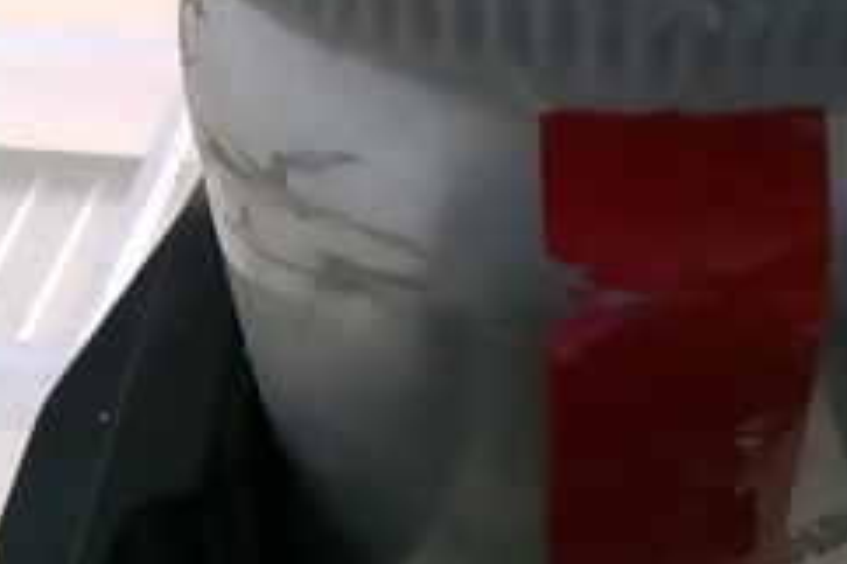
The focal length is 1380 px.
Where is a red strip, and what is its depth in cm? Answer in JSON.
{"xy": [687, 215], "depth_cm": 6.2}
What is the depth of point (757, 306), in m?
0.064
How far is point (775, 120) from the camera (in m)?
0.060
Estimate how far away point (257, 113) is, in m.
0.070
